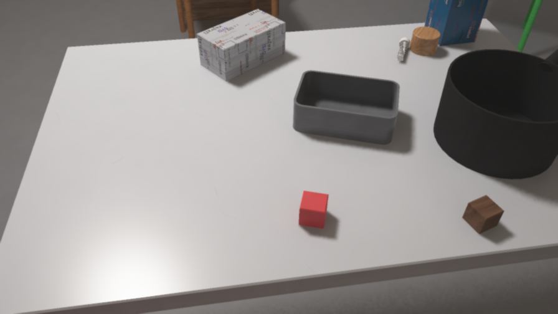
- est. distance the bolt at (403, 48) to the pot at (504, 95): 19.7 centimeters.
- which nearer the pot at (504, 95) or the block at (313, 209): The block.
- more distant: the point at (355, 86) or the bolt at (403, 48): The bolt at (403, 48).
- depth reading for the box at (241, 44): 75.6 centimeters.
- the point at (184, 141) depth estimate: 66.4 centimeters.
